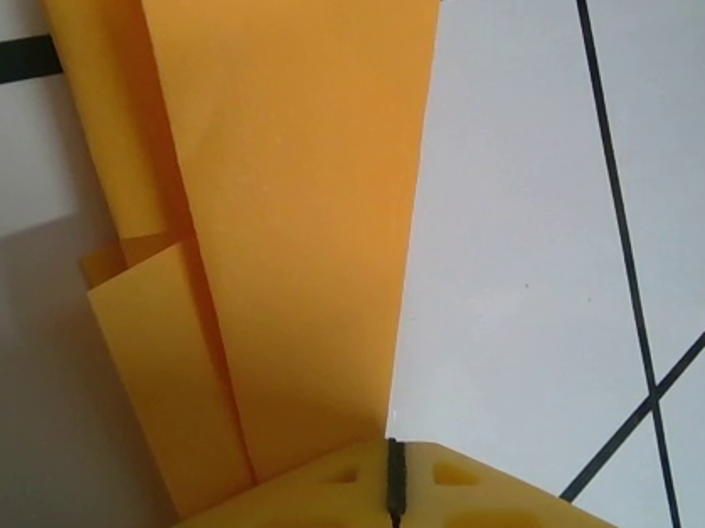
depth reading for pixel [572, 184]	13.2 cm.
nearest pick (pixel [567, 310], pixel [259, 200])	Pixel [259, 200].
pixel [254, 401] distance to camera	7.8 cm.
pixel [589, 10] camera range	13.5 cm.
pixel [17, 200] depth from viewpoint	6.8 cm.
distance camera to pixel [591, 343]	13.8 cm.
